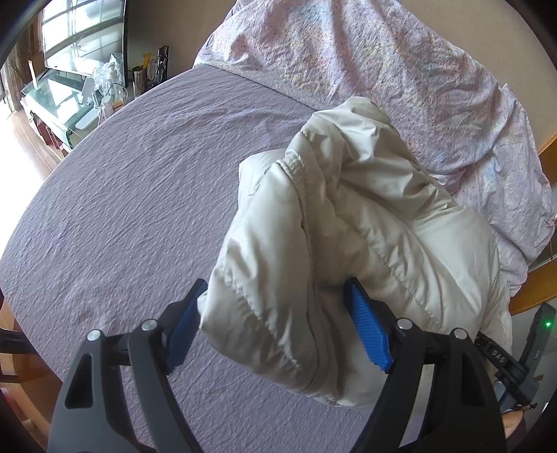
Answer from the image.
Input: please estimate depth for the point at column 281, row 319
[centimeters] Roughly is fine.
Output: I'd estimate 8 centimeters.
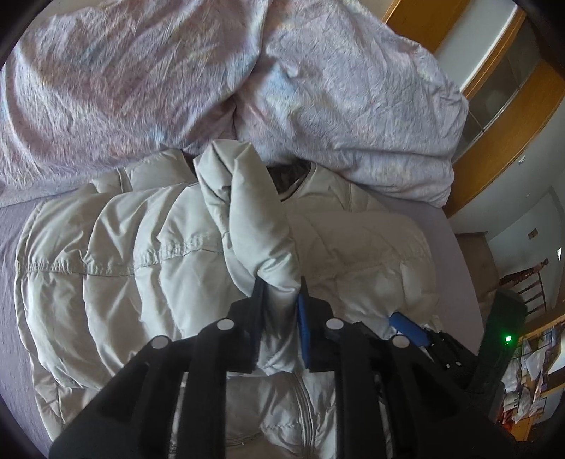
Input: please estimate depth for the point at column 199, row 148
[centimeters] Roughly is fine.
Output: I'd estimate 26 centimeters.
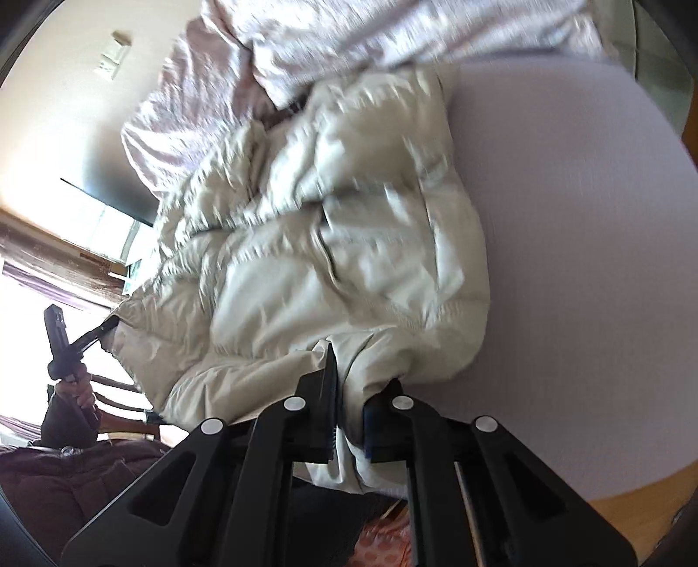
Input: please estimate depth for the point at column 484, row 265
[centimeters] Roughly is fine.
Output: I'd estimate 15 centimeters.
